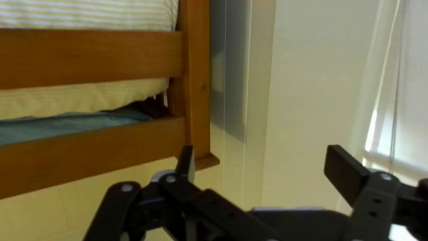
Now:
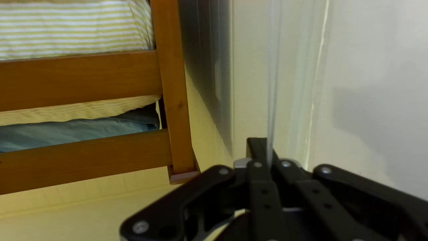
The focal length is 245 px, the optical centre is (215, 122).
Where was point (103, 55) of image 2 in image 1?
[132, 31]
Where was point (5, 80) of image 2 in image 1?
[16, 51]
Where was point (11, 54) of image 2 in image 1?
[24, 22]
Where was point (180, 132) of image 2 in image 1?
[200, 115]
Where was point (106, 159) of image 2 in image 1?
[122, 149]
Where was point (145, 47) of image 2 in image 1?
[169, 29]
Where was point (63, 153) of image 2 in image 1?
[73, 143]
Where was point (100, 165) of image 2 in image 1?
[115, 156]
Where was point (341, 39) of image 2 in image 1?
out of view
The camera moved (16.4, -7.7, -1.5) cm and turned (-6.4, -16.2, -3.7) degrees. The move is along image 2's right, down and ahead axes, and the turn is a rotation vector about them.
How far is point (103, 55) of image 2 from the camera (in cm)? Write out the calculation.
In image 1: (132, 31)
Lens distortion: small
With the camera's turn undone = (132, 31) rotated by (6.4, 16.2, 3.7) degrees = (209, 1)
Disparity in x = 209 - 103 = 106 px
Pixels from centre = 209 - 215 = -6 px
Depth = (focal length * move right - pixels from centre * move ahead) / disparity = (245 * 16.4 - (-6) * (-1.5)) / 106 = (4018 - 9) / 106 = 4009 / 106 = 37.8 cm
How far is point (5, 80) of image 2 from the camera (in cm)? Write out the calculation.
In image 1: (16, 51)
Lens distortion: small
With the camera's turn undone = (16, 51) rotated by (6.4, 16.2, 3.7) degrees = (112, 25)
Disparity in x = 112 - 5 = 107 px
Pixels from centre = 112 - 215 = -103 px
Depth = (focal length * move right - pixels from centre * move ahead) / disparity = (245 * 16.4 - (-103) * (-1.5)) / 107 = (4018 - 154.5) / 107 = 3863.5 / 107 = 36.1 cm
